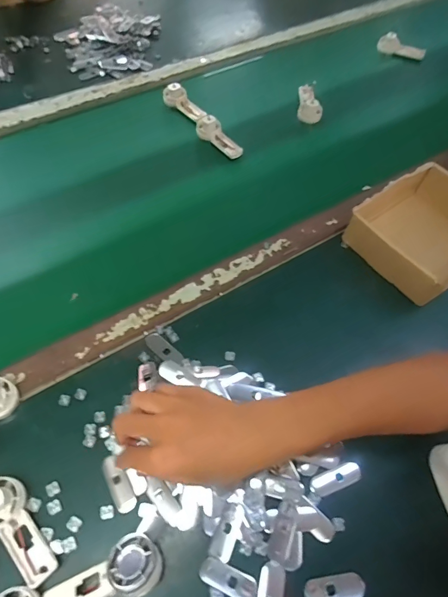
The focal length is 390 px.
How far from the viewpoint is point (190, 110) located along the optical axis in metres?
0.652

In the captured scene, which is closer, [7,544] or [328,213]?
[7,544]

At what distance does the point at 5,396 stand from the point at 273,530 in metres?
0.284

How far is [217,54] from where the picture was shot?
743 millimetres

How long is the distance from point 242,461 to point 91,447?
16.0 cm

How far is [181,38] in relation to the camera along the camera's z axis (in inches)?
30.52

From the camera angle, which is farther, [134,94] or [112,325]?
[134,94]

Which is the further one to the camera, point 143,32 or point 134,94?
point 143,32

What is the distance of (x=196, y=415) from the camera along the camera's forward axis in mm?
315

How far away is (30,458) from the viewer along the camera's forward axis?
36.7 cm

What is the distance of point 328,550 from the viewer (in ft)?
1.482

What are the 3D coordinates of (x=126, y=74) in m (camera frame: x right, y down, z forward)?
(-0.177, -0.408, 0.705)

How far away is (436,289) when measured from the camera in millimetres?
437

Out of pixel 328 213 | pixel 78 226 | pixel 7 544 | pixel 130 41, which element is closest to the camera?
pixel 7 544

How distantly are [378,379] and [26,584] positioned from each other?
13.16 inches

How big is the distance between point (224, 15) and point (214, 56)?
15.9cm

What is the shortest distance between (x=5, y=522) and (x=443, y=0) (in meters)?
1.196

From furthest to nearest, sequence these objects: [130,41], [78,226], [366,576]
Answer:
[130,41], [78,226], [366,576]

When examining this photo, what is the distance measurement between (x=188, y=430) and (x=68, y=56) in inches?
29.32

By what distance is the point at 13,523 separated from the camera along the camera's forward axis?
0.332 metres

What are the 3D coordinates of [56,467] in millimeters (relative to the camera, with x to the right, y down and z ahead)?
(-157, 158, 364)

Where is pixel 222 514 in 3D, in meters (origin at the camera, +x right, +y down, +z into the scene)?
(-0.002, 0.194, 0.348)

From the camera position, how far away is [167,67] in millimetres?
716
